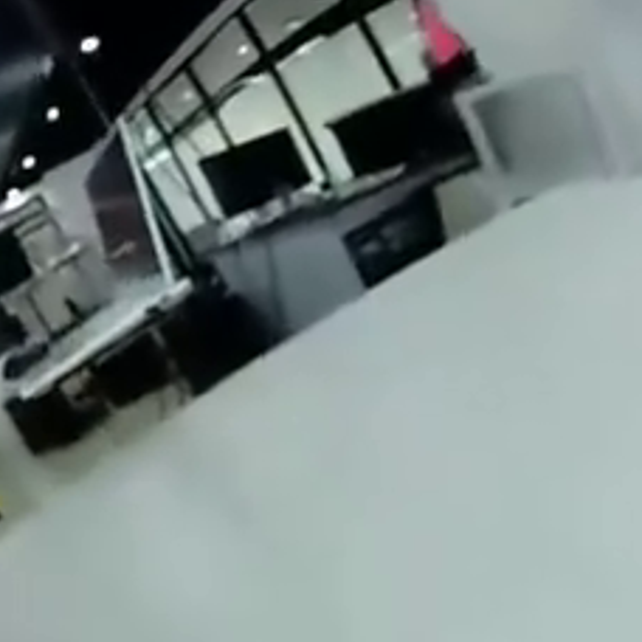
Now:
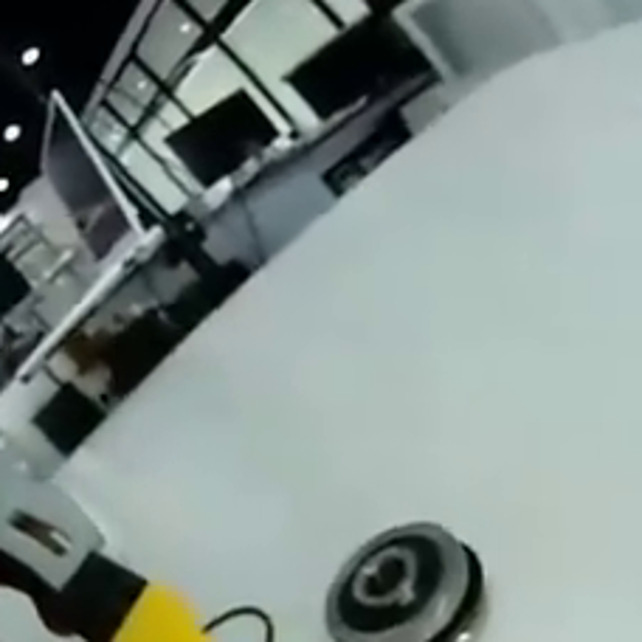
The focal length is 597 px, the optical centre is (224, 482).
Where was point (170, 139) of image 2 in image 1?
[204, 162]
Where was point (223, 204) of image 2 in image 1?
[239, 239]
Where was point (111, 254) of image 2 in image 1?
[131, 286]
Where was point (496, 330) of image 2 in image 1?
[496, 526]
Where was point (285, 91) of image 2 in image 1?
[326, 138]
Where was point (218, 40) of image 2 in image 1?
[272, 69]
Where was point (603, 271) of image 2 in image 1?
[602, 495]
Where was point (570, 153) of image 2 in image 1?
[599, 333]
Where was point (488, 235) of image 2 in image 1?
[506, 406]
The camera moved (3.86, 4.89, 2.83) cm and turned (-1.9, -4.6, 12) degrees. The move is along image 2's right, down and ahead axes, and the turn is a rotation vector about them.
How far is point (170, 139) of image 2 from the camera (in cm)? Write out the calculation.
Match in image 1: (204, 162)
Lens distortion: too large to triangulate
Depth by eye ≈ 249.2 cm
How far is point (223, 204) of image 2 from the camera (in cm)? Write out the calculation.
Match in image 1: (239, 239)
Lens distortion: too large to triangulate
Depth by eye ≈ 247.2 cm
